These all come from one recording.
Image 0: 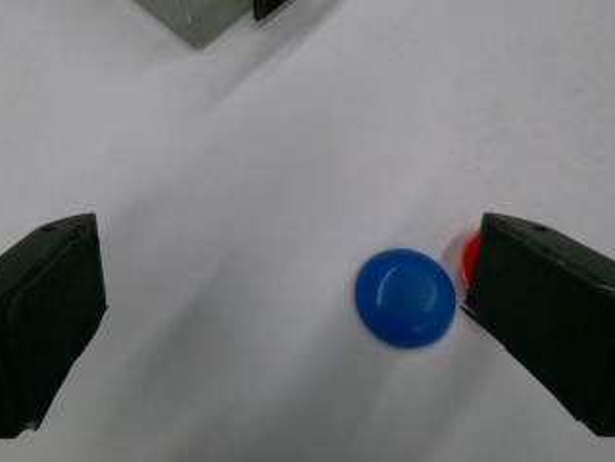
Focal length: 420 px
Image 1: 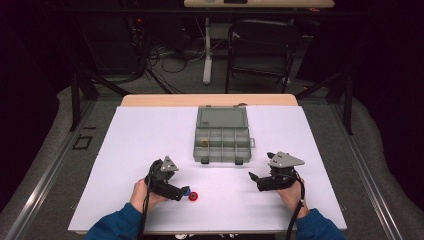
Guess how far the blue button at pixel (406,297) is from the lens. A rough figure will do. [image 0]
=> Approximately 5 inches
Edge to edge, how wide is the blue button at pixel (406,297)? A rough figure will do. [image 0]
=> Approximately 1 inch
